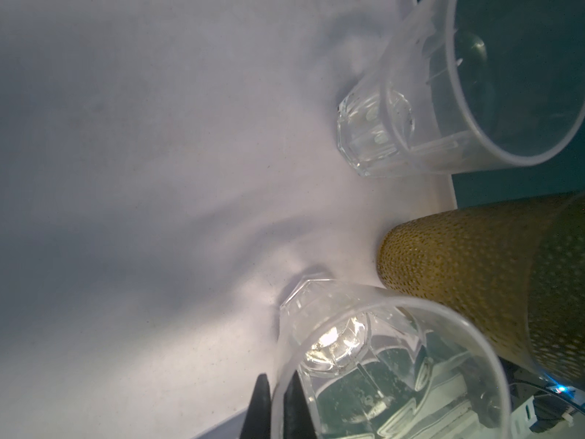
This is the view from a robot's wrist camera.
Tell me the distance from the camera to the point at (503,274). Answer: Roughly 111 mm.
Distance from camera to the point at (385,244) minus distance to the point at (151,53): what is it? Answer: Roughly 52 mm.
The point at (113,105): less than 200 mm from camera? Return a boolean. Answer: True
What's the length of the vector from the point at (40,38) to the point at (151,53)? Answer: Roughly 49 mm.
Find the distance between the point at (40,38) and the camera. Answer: Roughly 117 mm.
